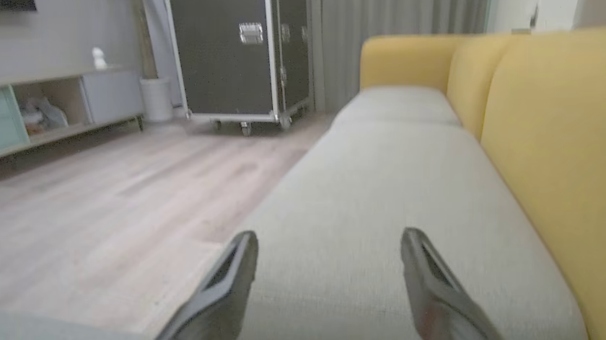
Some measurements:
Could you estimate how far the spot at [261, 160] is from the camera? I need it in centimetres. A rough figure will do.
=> Depth: 215 cm.
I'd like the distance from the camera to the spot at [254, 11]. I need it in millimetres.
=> Around 2374 mm.
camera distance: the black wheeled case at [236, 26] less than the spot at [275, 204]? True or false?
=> False
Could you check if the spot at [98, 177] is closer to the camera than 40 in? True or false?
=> False
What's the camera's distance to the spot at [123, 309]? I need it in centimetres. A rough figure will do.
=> I'd say 96 cm.
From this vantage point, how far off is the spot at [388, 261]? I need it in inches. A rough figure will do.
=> Somewhere near 20 in.
